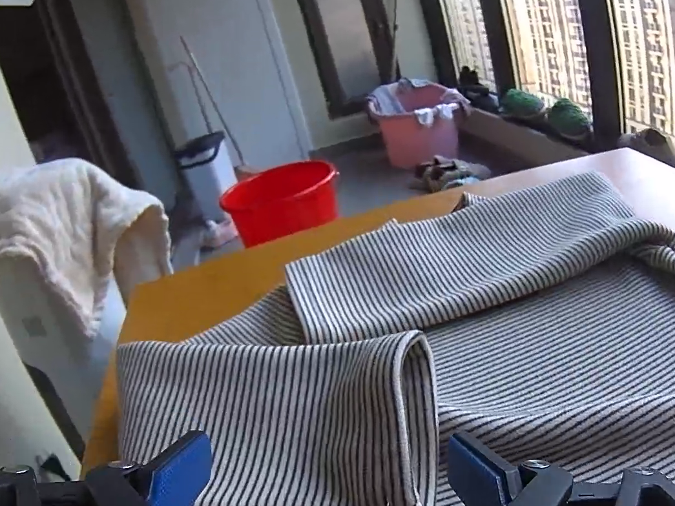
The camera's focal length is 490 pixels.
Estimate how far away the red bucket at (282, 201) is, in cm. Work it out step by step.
Real size: about 27.8 cm
Edges: (232, 216), (333, 185)
Size in pixels = sqrt((333 - 232)^2 + (216 - 185)^2) = 106 px
Depth = focal length * real size / size in pixels = 490 * 27.8 / 106 = 128.5 cm
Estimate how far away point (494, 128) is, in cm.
184.4
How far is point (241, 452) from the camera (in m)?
0.218
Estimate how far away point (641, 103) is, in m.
1.091
